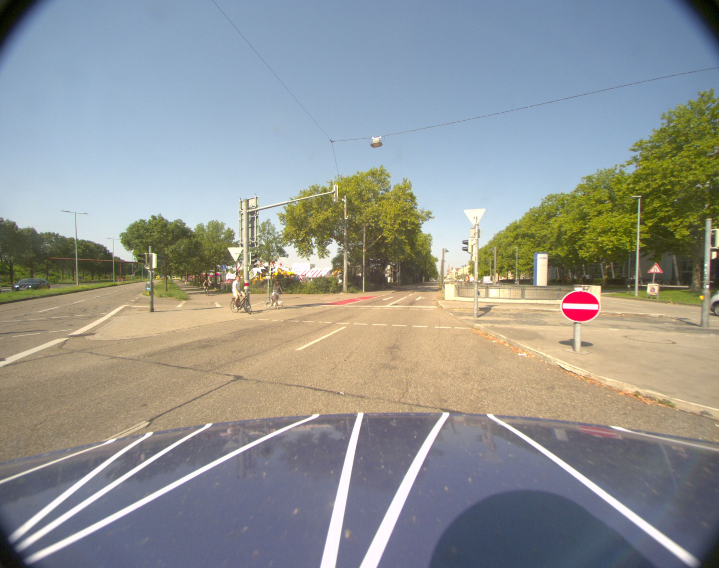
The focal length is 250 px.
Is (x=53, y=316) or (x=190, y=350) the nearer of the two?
(x=190, y=350)

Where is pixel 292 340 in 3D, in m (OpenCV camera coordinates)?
(-2.00, 1.56, 7.39)

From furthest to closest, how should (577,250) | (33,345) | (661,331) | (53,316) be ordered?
(577,250) > (53,316) > (661,331) > (33,345)

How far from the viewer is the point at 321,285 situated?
1150 inches

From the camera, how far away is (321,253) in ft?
99.9

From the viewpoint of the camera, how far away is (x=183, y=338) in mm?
7877

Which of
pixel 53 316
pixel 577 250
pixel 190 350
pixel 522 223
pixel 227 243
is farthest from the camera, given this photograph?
pixel 522 223

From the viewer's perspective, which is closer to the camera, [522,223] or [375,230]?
[375,230]

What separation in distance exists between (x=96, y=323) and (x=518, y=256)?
72169mm

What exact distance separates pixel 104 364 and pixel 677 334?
50.3ft

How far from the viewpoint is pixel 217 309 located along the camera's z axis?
52.3 ft

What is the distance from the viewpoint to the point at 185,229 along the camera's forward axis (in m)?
27.2

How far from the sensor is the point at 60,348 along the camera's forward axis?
670 cm

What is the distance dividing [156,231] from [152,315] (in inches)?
667

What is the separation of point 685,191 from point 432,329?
2843 cm

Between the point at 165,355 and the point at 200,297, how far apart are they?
75.0 ft

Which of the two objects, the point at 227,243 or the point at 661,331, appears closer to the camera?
the point at 661,331

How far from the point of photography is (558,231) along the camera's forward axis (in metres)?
38.4

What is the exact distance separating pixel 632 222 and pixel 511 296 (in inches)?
811

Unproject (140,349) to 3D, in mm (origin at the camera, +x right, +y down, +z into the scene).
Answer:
(-5667, 1616, 6481)

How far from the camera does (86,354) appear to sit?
6135 millimetres

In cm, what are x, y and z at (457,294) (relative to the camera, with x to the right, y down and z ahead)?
(619, 53, 1628)

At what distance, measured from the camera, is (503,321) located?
10.1 meters
